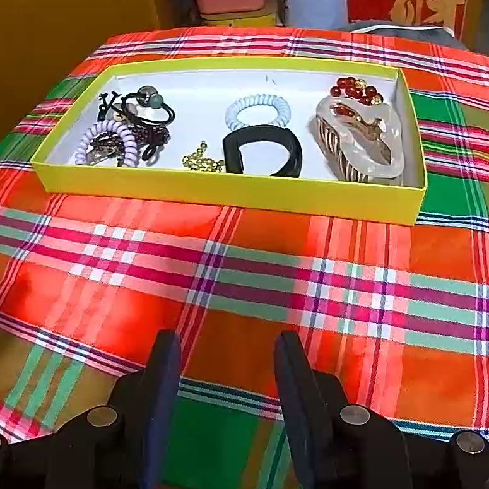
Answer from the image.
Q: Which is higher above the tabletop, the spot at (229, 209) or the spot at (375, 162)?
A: the spot at (375, 162)
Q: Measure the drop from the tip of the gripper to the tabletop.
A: about 0.062 m
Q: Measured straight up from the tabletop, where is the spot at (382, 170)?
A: about 0.035 m
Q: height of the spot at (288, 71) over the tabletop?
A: about 0.018 m
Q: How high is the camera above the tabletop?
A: about 0.187 m
